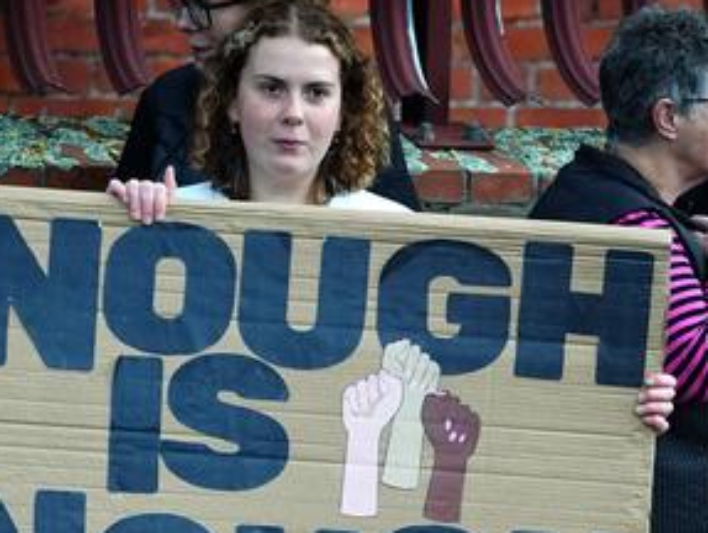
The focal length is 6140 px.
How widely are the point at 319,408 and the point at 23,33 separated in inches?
128

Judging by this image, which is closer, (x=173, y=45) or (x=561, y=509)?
(x=561, y=509)

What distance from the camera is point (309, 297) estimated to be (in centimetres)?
827

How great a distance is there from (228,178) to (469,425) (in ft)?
2.46

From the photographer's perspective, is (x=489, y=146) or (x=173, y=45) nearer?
(x=489, y=146)

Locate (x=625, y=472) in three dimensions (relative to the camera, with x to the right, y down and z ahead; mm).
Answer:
(366, 278, 8278)

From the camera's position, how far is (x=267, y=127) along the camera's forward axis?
340 inches

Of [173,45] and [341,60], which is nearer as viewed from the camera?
[341,60]

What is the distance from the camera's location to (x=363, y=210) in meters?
8.28

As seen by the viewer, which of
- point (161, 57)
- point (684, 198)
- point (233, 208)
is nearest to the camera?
point (233, 208)

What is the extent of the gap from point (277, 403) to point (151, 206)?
316mm

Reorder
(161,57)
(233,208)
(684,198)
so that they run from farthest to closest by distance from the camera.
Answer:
(161,57) → (684,198) → (233,208)

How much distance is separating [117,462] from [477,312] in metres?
0.53

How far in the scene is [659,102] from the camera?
913 centimetres

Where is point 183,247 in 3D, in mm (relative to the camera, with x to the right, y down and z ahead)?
(-229, -25, 8271)

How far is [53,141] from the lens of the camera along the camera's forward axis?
1114 cm

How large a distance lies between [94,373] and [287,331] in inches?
10.5

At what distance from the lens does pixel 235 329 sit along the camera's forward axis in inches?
326

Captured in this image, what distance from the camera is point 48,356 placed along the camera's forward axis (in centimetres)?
829

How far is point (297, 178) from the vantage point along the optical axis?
8673 millimetres

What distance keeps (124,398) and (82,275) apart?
177mm

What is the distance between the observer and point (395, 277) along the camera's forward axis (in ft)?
27.1

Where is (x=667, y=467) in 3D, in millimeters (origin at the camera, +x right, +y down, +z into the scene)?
(457, 294, 8975)
